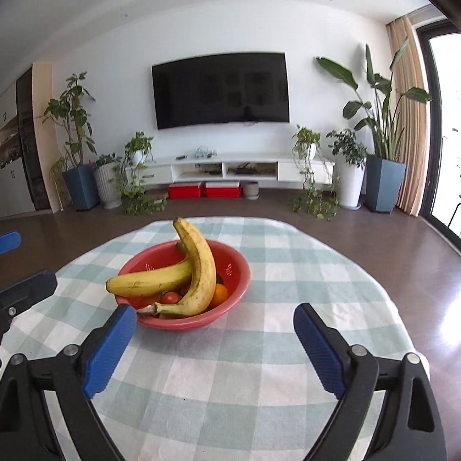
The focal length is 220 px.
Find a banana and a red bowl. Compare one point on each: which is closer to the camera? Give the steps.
Banana: pixel (166, 279), depth: about 28.1 cm
Red bowl: pixel (231, 265), depth: about 33.3 cm
Compare the depths: 28.1 < 33.3
Closer: banana
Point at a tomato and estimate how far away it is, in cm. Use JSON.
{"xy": [170, 298], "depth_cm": 26.2}
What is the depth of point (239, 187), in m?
2.067
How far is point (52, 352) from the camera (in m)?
0.231
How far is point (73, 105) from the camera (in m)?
1.731
